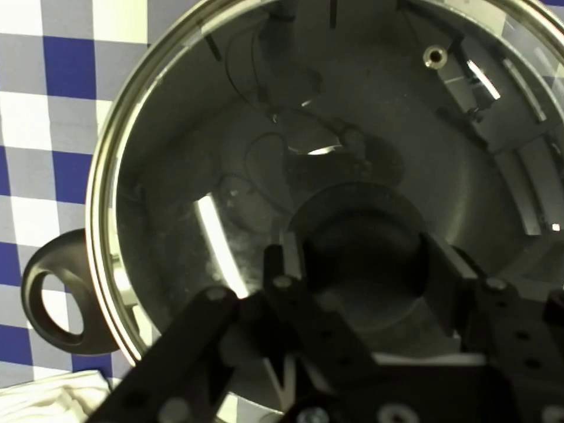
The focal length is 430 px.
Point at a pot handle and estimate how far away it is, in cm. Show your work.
Pixel: (60, 257)
Edge pixels: (46, 244), (78, 353)
Span in pixels = √((78 − 46)² + (353 − 244)²) = 114 px
Physical span ≈ 7.3 cm
Depth = focal length × physical span / span in pixels = 430 × 7.3 / 114 = 27.5 cm
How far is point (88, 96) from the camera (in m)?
0.329
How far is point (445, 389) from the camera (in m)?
0.091
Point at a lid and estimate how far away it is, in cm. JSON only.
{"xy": [426, 110], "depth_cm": 19.6}
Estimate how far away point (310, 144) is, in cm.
20.3
